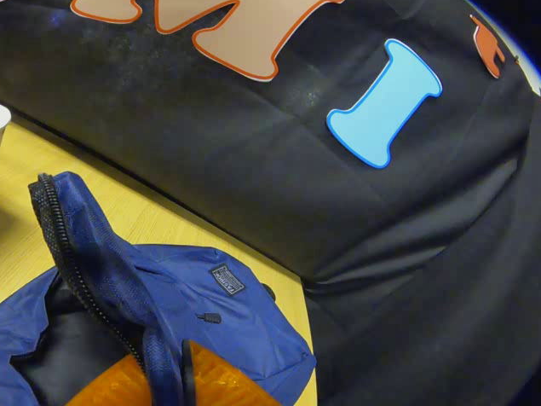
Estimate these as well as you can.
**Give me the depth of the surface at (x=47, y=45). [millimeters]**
309 mm, roughly.

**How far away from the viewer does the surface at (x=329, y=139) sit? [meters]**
0.499 m, roughly.

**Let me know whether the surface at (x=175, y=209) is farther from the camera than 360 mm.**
Yes.

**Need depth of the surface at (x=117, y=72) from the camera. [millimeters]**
About 383 mm from the camera.

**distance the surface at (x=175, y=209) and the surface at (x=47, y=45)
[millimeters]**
They're about 497 mm apart.

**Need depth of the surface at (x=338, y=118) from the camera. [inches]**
It's 18.8 in away.

